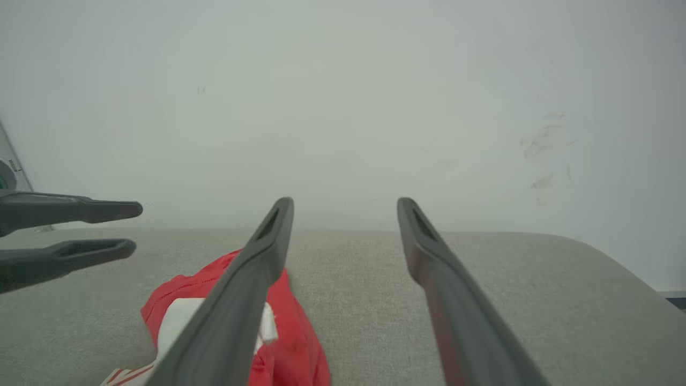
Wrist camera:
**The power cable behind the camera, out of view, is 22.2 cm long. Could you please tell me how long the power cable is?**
The power cable is 22.2 cm long.

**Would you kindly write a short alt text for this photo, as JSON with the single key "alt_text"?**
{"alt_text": "Gripper fingers over a grey surface with fabric lying on it, in front of a pale wall"}

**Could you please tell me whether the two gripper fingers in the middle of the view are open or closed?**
Open, with a gap between them

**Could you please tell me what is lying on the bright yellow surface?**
The surface is grey; red and white fabric lies on it.

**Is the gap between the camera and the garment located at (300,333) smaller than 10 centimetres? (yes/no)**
no

